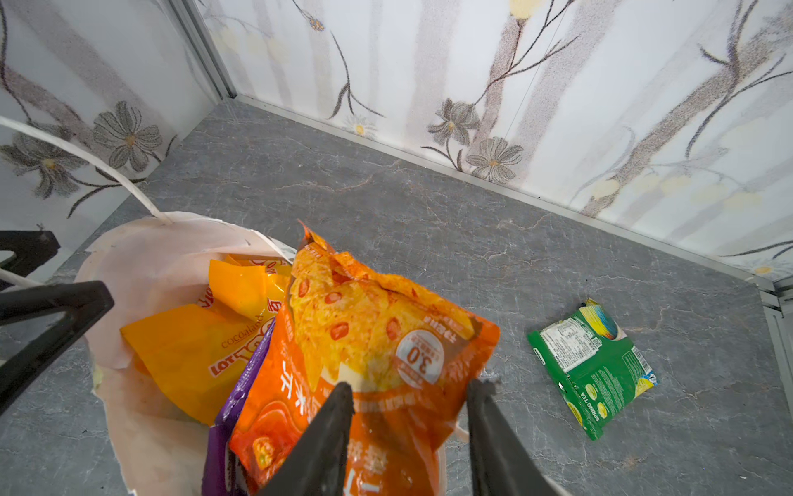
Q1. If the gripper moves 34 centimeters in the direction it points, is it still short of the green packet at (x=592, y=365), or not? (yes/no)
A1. no

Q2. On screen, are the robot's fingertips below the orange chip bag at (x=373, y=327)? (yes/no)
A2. Yes.

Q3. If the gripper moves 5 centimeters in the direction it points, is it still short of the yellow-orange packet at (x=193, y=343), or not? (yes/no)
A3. yes

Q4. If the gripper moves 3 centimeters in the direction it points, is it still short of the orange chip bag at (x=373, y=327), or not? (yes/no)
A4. no

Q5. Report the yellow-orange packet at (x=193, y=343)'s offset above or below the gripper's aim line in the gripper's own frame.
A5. It's 7.5 centimeters down.

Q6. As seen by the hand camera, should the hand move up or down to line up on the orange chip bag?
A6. Go up.

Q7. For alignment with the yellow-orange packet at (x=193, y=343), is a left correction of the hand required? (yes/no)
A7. yes

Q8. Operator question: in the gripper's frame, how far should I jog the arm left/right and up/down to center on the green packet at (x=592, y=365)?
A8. It's 26.1 centimeters right and 23.7 centimeters down.

